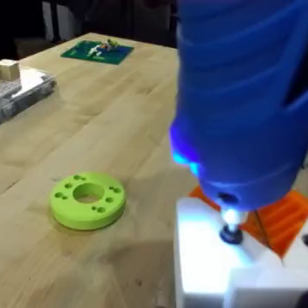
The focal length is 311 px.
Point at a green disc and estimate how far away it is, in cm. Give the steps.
Pixel: (87, 203)
Edges: (49, 201), (125, 201)
Size in pixels = 125 - 49 = 76 px
Actual size ≈ 8.7 cm
Distance from the camera = focal length × actual size / size in pixels = 311 × 8.7 / 76 = 35.6 cm
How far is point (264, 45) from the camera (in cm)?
9.3
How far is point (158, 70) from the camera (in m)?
0.81
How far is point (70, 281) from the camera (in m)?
0.30
